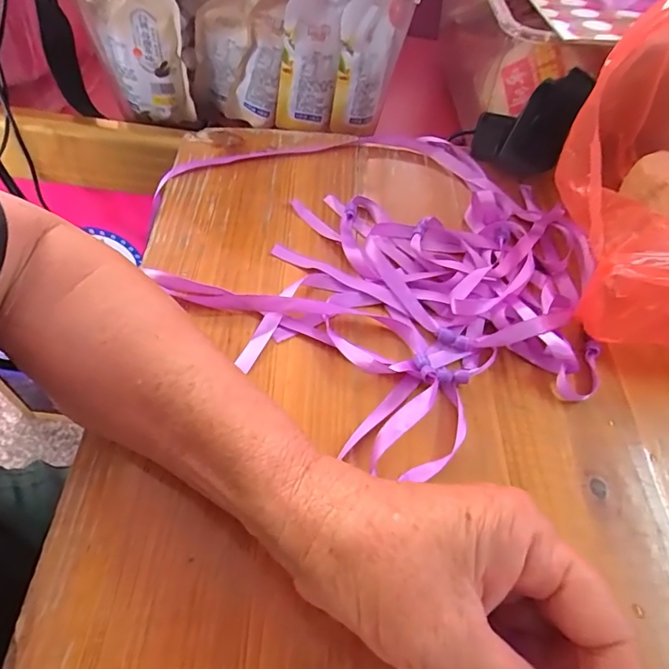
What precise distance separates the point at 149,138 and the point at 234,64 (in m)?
0.101

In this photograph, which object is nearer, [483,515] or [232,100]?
[483,515]

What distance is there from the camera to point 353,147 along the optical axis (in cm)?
40.4

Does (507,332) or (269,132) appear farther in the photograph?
(269,132)

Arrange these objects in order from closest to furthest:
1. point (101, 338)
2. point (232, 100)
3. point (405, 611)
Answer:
point (405, 611) → point (101, 338) → point (232, 100)

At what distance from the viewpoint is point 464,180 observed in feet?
1.280

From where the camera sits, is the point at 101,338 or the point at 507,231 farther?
the point at 507,231

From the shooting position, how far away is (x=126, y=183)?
1.549ft

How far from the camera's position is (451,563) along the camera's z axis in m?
0.145

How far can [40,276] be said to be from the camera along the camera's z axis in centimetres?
23.2

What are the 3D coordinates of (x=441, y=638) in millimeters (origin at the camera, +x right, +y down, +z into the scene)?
(30, 85, 136)

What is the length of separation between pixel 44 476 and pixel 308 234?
271mm

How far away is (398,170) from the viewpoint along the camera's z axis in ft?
1.392

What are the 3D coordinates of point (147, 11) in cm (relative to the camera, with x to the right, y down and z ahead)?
(-15.1, -26.1, 39.4)

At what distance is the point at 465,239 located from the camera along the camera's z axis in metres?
0.343

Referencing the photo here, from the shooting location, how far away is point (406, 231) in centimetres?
34.6

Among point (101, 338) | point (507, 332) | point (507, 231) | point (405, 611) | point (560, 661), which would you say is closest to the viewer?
point (405, 611)

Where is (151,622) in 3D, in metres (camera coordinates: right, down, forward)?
(-0.077, 0.122, 0.206)

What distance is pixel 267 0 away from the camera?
1.286 feet

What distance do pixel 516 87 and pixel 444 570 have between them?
1.404 feet

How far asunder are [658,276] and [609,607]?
18.1cm

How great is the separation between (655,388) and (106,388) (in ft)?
1.019
